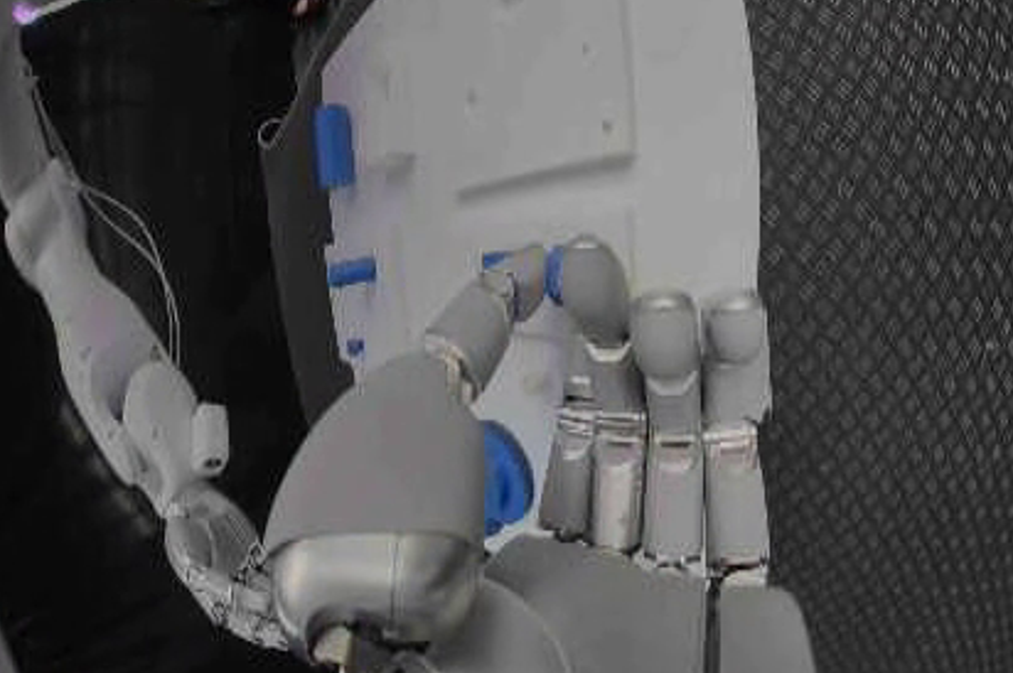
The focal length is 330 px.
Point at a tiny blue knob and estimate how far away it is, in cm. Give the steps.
Position in the image: (333, 124)
Edges: (335, 106), (335, 187)
Size in the image = 187 - 106 = 81 px
True size ≈ 6.0 cm
Depth = focal length · true size / size in the image = 330 · 6.0 / 81 = 24.4 cm
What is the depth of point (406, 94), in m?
0.20
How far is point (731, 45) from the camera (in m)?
0.09
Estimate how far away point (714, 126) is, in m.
0.10
